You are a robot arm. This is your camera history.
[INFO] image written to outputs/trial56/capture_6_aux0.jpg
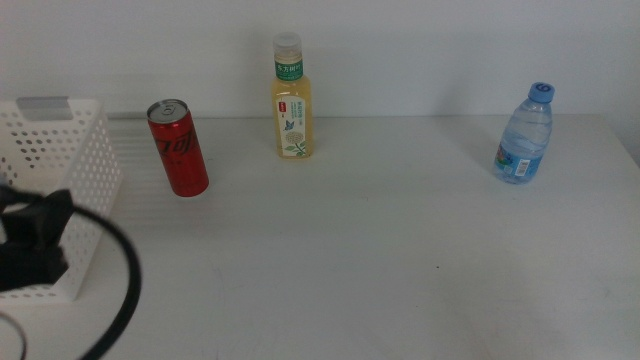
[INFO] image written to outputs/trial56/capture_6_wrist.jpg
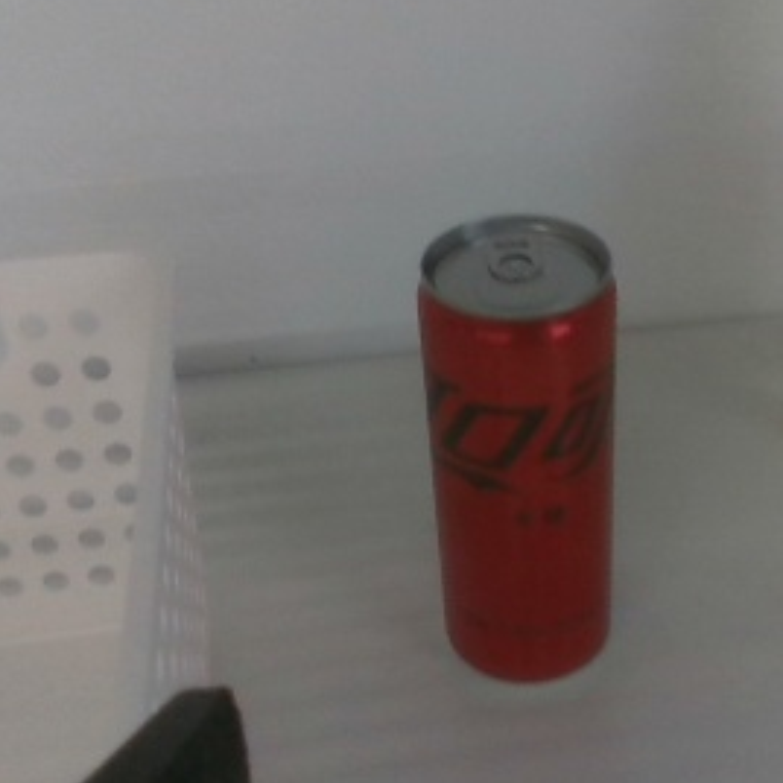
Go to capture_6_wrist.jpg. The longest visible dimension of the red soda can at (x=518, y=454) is 14.5 cm.
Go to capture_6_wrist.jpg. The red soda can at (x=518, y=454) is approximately 5.1 cm in width.
